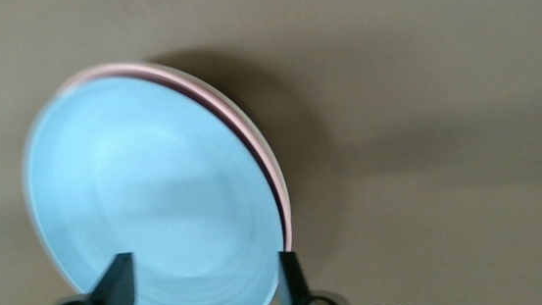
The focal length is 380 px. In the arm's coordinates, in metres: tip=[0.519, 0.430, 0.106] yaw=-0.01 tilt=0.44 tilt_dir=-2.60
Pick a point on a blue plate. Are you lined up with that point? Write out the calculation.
Blue plate: pixel (150, 208)
Spot straight below the gripper: (256, 192)
Gap right in the picture: about -0.080 m
Gap up in the picture: about -0.030 m
Picture right, in the arm's axes = (cos(yaw), sin(yaw)) = (cos(-0.01), sin(-0.01)) = (1.000, -0.010)
Picture up, in the arm's axes = (-sin(yaw), cos(yaw)) = (0.010, 1.000)
Move = gap right * picture right + gap up * picture up = -0.080 * (1.000, -0.010) + (-0.030) * (0.010, 1.000) = (-0.080, -0.029) m
Target = tip + move = (0.519, 0.430) + (-0.080, -0.029) = (0.439, 0.401) m
Distance to move = sqrt((-0.080)^2 + (-0.029)^2) = 0.085 m
Lined up (within 0.02 m)? 0.085 >= 0.02, so no
